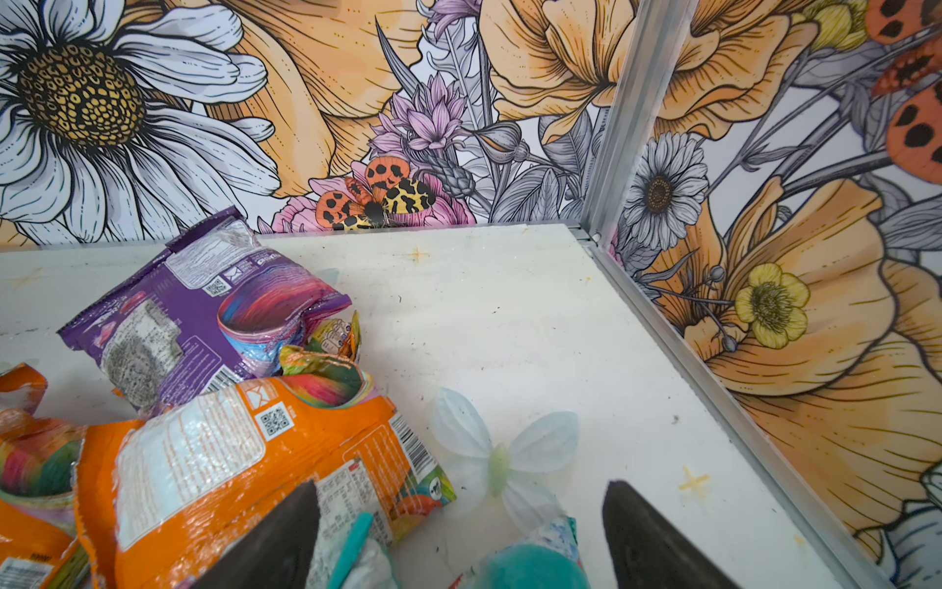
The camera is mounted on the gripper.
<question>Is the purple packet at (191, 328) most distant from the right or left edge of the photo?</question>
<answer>right</answer>
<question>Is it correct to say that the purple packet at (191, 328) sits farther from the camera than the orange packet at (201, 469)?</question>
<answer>yes</answer>
